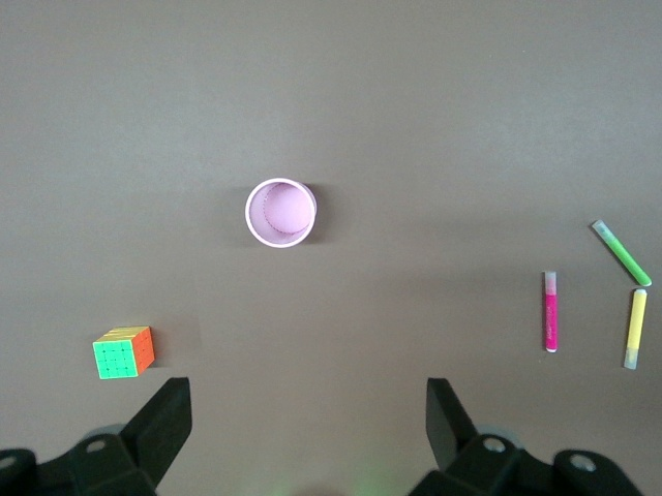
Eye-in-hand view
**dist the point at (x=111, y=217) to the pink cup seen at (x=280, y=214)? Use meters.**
0.266 meters

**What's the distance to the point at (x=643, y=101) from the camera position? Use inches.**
22.7 inches

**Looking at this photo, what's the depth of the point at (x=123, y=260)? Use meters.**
0.632 meters

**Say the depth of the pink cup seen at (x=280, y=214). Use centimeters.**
60.9 centimeters

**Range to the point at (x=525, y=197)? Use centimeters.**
60.5 centimeters

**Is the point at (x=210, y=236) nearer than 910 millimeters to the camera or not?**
yep

